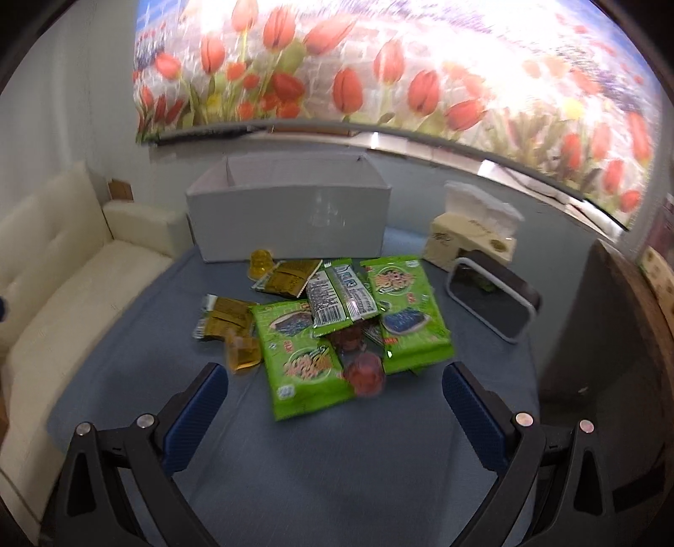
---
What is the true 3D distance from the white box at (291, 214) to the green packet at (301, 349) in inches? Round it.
7 inches
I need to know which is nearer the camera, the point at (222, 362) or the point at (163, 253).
the point at (222, 362)
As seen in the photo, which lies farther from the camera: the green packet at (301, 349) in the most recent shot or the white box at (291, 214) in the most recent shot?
the white box
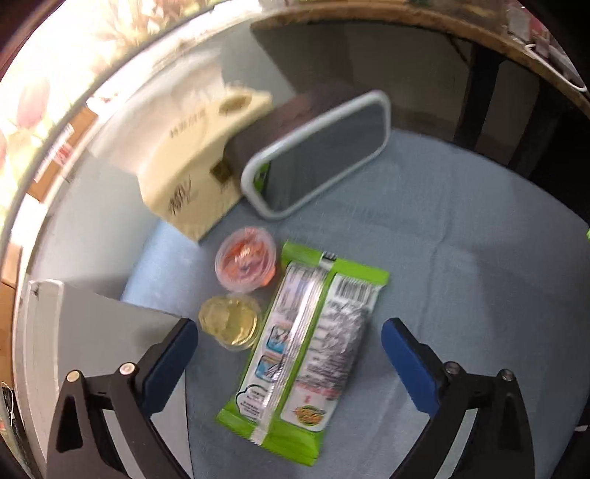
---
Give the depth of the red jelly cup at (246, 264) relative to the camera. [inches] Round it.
6 inches
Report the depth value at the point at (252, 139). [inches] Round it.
6 inches
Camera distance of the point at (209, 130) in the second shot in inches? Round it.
6 inches
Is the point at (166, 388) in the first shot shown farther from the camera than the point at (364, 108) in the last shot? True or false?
true
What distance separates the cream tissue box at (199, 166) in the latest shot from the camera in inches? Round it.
6 inches
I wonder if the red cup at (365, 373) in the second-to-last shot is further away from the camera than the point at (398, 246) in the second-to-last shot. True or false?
false
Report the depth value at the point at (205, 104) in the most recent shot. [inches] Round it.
6 inches
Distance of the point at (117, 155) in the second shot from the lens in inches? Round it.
5 inches
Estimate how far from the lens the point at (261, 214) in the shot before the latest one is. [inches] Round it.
13 inches
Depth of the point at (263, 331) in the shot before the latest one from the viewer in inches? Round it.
11 inches
